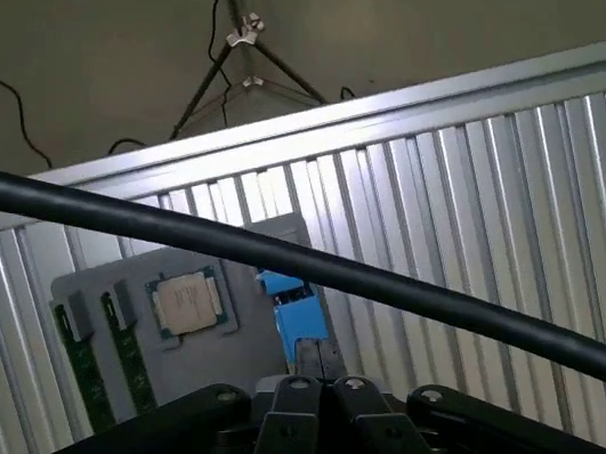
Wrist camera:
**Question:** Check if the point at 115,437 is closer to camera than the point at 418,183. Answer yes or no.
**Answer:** Yes.

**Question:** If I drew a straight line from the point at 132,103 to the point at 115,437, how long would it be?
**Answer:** Roughly 123.8 centimetres.

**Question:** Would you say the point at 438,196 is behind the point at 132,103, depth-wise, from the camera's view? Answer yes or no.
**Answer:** No.

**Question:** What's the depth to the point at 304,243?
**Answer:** Roughly 35.1 centimetres.

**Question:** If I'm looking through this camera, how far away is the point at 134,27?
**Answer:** Roughly 119.9 centimetres.

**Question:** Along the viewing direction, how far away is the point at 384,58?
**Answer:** Roughly 122.8 centimetres.

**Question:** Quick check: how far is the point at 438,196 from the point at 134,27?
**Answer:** Roughly 113.3 centimetres.

